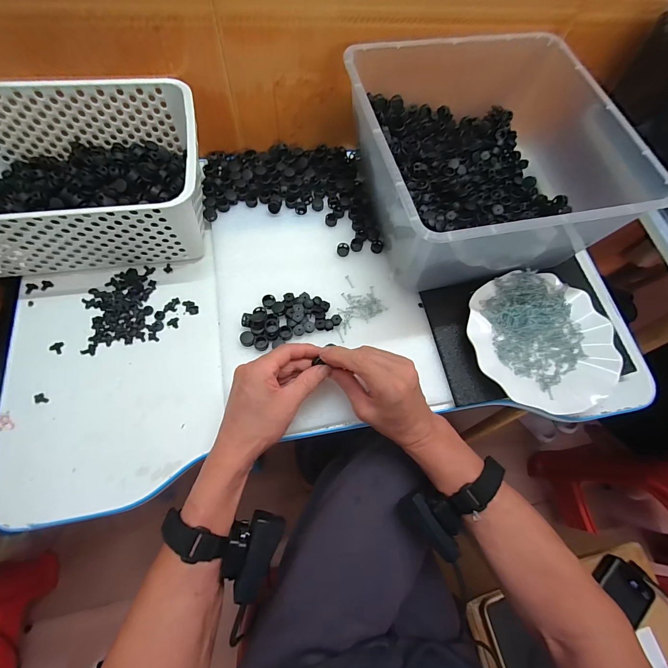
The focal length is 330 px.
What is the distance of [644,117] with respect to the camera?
0.484m

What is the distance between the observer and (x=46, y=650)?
776 millimetres

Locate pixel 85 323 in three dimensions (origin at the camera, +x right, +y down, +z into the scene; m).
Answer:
(-0.301, -0.012, 0.411)

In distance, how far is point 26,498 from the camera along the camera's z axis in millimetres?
335

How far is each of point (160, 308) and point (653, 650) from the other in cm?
86.9

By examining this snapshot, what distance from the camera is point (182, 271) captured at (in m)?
0.455

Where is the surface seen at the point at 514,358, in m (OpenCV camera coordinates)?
(0.225, 0.031, 0.407)

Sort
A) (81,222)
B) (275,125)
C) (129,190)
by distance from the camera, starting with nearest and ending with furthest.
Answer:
(81,222) < (129,190) < (275,125)

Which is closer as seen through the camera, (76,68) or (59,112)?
(59,112)

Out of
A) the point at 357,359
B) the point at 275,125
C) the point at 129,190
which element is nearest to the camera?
the point at 357,359

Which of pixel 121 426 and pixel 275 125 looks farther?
pixel 275 125

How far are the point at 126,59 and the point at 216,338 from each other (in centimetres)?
51.7

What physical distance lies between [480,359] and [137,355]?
1.343ft

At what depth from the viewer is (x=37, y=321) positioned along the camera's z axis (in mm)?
409

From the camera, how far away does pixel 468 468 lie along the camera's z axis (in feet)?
1.091

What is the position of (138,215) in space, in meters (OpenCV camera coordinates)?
(-0.207, -0.125, 0.363)

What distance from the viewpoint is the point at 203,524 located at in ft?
0.942

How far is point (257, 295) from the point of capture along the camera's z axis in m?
0.429

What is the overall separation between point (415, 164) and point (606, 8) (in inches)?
11.78

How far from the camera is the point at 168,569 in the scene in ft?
0.897

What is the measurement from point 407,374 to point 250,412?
154 mm

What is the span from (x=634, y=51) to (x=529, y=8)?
173 mm

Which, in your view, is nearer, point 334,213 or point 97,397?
point 97,397
